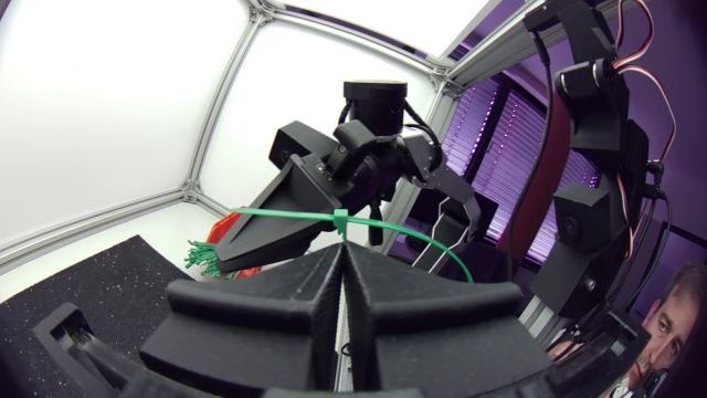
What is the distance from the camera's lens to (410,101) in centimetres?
77.5

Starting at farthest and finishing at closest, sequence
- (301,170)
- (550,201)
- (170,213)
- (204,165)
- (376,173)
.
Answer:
(550,201) > (204,165) > (170,213) > (376,173) > (301,170)

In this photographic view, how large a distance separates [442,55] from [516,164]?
248.2 cm

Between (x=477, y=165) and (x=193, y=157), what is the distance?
252.5 cm

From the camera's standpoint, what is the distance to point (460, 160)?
2.481 meters

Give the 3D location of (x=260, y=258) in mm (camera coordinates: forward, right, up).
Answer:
(151, -54, -50)

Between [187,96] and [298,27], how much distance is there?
45.1 centimetres

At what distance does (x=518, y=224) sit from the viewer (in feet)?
6.292

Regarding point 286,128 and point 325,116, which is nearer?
point 286,128

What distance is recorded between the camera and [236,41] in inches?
29.60

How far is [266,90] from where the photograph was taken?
2.629 ft

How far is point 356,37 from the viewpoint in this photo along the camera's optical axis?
73.7cm

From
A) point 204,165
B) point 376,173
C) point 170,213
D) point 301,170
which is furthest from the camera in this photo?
point 204,165

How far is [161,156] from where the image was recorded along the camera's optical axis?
2.140 ft

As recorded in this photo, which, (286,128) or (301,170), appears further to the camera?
(286,128)

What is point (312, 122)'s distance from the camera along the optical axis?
80.7 cm

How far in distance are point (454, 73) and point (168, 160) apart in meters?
0.951

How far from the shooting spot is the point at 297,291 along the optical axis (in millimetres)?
50

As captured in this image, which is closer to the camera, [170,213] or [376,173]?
[376,173]

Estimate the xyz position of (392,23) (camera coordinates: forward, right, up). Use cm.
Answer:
(59.6, 13.9, 44.0)

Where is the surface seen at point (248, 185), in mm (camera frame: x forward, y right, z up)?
(852, -341, -17)

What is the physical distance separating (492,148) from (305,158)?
9.305ft

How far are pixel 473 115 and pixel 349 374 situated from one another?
2.673 metres
